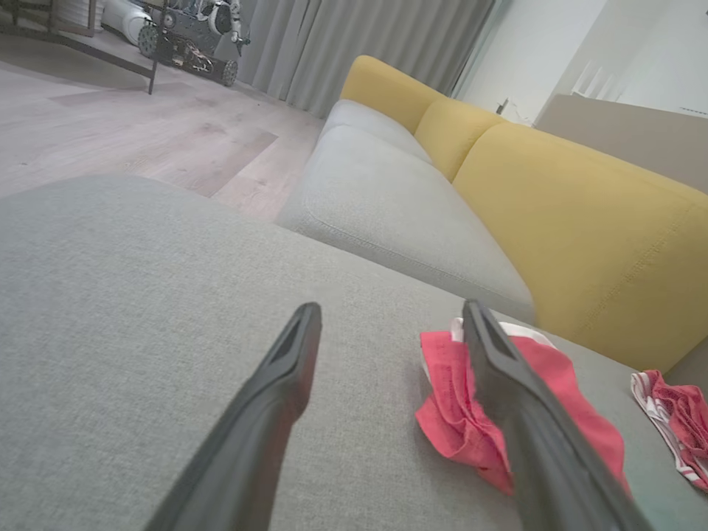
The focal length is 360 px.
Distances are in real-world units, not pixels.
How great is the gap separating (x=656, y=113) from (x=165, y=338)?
4.755 feet

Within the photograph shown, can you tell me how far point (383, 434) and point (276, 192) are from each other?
143.5cm

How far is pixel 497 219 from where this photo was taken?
1.128 metres

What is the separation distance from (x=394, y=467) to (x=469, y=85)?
3.399 m

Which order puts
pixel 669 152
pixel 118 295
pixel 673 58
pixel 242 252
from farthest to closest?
pixel 673 58 → pixel 669 152 → pixel 242 252 → pixel 118 295

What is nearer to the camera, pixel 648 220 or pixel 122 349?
pixel 122 349

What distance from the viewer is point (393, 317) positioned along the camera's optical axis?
368mm

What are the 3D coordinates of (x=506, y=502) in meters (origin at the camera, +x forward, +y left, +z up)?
(0.228, -0.104, -0.163)

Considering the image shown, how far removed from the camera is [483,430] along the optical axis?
21.7cm

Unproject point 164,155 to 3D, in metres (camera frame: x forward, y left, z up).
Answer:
(1.405, 0.697, 0.403)

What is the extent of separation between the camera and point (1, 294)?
238 mm

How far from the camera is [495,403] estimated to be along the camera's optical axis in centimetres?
7.7

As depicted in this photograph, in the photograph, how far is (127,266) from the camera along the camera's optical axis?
298 millimetres

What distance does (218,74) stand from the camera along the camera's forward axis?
2928 millimetres

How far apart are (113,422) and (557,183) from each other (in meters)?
1.021

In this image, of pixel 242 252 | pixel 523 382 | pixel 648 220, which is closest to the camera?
pixel 523 382

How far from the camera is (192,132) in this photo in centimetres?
176.8

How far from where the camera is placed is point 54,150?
1132mm

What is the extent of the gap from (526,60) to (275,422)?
103.96 inches

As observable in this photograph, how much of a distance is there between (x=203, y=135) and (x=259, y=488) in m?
1.959

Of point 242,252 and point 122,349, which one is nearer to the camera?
point 122,349

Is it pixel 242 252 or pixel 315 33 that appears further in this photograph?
pixel 315 33

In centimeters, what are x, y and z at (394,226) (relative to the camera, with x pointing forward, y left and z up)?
(69.4, -7.8, 7.4)
